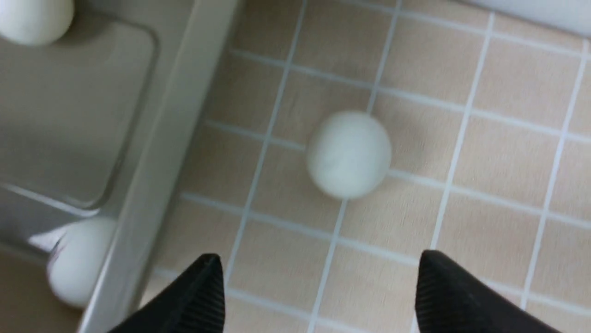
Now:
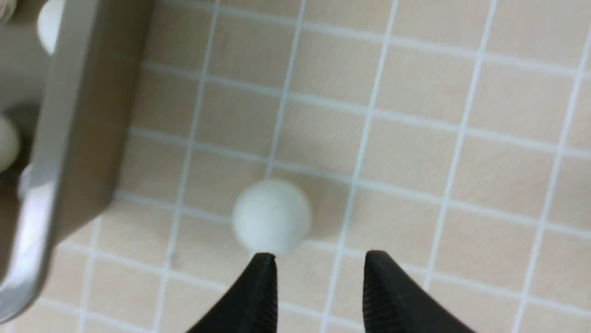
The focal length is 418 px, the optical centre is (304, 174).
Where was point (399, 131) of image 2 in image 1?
[466, 207]
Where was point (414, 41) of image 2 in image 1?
[482, 115]
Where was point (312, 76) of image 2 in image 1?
hidden
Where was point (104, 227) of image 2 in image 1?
hidden
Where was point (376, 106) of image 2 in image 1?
[441, 179]
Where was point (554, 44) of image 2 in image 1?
out of view
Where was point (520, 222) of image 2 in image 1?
out of view
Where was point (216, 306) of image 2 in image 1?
on the gripper
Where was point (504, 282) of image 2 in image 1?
out of view
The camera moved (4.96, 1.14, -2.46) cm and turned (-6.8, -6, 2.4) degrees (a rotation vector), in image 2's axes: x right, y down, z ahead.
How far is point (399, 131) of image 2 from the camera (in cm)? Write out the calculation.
Match in image 1: (466, 207)
Lens distortion: small
With the camera's turn undone = (466, 207) rotated by (6.8, 6, -2.4) degrees = (519, 150)
Shift in x = 519 − 399 = 120 px
Pixels from centre = 519 − 304 = 215 px
Depth = (focal length × move right − pixels from centre × move ahead) ÷ shift = (418 × 4.96 − 215 × (-2.46)) ÷ 120 = (2073.28 − (-528.9)) ÷ 120 = 2602.18 ÷ 120 = 21.7 cm
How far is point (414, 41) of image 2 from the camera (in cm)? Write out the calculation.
Match in image 1: (482, 115)
Lens distortion: small
With the camera's turn undone = (482, 115) rotated by (6.8, 6, -2.4) degrees = (538, 50)
Shift in x = 538 − 414 = 124 px
Pixels from centre = 538 − 304 = 234 px
Depth = (focal length × move right − pixels from centre × move ahead) ÷ shift = (418 × 4.96 − 234 × (-2.46)) ÷ 124 = (2073.28 − (-575.64)) ÷ 124 = 2648.92 ÷ 124 = 21.4 cm
